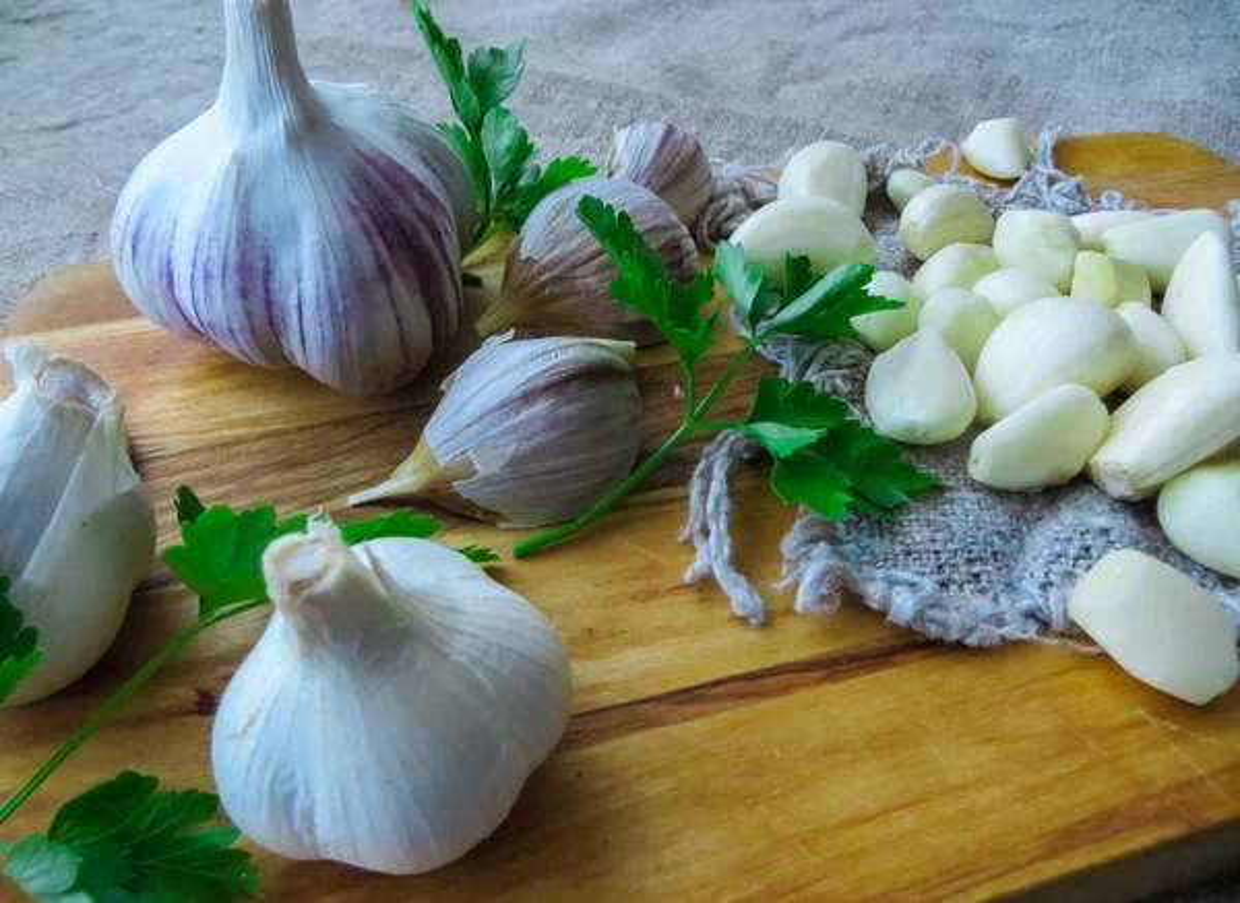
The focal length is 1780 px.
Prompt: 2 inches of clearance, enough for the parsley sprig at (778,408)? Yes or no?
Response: No.

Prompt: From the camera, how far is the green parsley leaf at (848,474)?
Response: 10.0 inches.

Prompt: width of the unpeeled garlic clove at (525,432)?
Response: 1.1 inches.

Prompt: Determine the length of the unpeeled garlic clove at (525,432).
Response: 1.7 inches.

